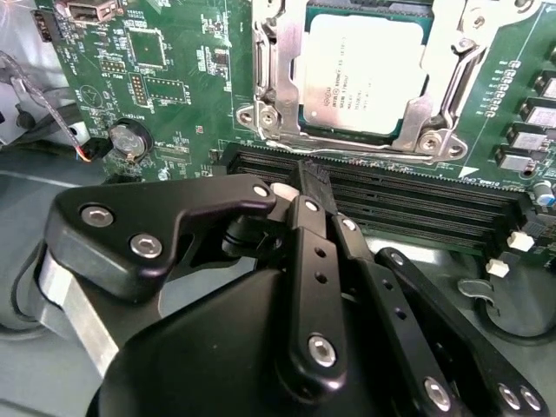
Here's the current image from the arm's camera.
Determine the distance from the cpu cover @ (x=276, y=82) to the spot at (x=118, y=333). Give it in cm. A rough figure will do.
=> Approximately 11 centimetres.
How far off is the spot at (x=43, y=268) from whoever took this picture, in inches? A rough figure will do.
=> Depth: 3 inches.
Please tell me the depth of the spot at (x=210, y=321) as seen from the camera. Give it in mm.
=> 68 millimetres, roughly.
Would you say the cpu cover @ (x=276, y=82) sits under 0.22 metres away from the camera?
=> Yes
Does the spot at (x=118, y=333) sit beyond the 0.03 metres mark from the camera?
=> Yes
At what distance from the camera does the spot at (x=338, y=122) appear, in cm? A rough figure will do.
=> The depth is 14 centimetres.
